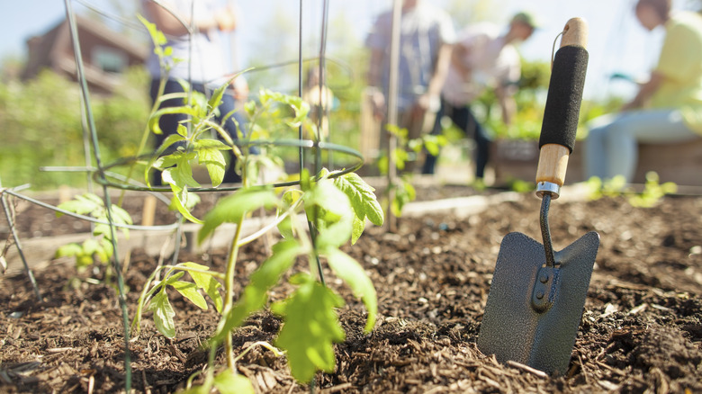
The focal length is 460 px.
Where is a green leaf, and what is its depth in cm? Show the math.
Pixel: (310, 328)
Opposite edges: (308, 381), (310, 277)
Apparent size = √((310 − 308)² + (381 − 277)²) = 104 px
True size ≈ 6.4 cm
Depth = focal length × true size / apparent size = 460 × 6.4 / 104 = 28.3 cm
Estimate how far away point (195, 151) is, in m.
0.411
